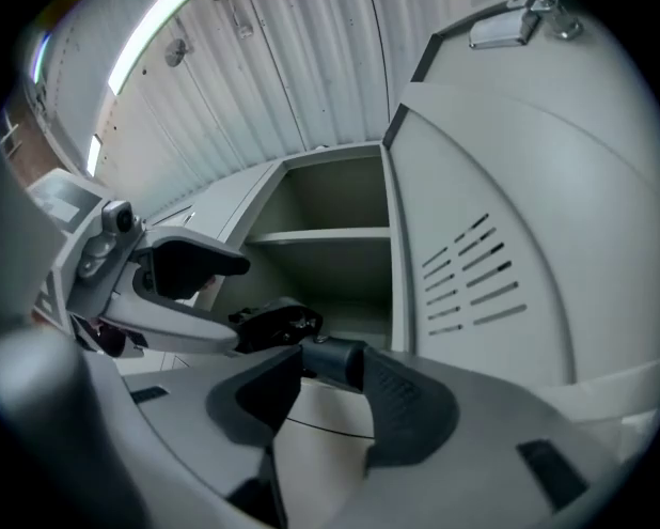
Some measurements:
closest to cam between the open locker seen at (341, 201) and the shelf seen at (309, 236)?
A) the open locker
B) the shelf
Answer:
B
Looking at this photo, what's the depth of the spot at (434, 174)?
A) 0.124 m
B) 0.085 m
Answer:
A
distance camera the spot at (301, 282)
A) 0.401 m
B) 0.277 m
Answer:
A
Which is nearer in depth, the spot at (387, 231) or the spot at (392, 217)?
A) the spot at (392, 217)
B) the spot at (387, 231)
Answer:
A
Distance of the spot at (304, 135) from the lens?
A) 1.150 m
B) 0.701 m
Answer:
A
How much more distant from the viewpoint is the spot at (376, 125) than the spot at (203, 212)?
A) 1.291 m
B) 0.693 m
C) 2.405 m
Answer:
B
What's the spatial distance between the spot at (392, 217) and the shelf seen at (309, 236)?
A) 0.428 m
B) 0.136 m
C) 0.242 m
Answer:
B
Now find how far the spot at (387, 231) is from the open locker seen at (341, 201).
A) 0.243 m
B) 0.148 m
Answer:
A
